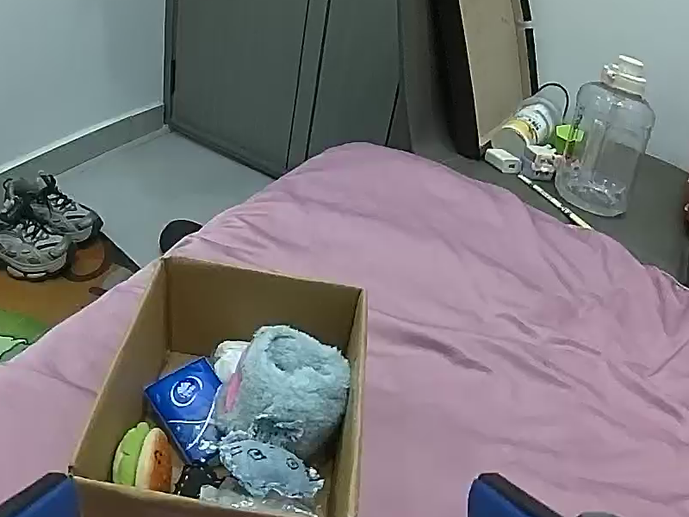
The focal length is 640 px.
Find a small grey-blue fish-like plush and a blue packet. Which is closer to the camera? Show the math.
Small grey-blue fish-like plush: at (270, 469), depth: about 36.1 cm
Blue packet: at (188, 400), depth: about 44.5 cm
Compare the depths: 36.1 < 44.5
Closer to the camera: small grey-blue fish-like plush
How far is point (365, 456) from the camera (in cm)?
45.8
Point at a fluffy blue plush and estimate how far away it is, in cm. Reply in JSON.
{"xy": [295, 387], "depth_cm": 39.8}
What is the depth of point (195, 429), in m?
0.434
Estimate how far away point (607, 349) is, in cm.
56.4
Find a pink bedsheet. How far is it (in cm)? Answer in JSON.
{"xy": [541, 374], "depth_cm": 52.6}
